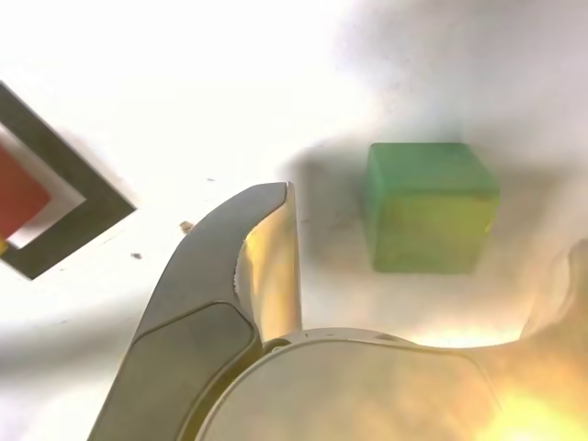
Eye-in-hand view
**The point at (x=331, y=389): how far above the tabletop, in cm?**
11.5 cm

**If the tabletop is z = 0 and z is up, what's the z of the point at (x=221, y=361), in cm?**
10.8 cm

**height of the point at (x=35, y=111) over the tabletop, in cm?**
0.0 cm

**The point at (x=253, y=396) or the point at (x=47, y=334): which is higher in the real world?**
the point at (x=253, y=396)

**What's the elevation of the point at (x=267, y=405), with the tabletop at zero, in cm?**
11.7 cm

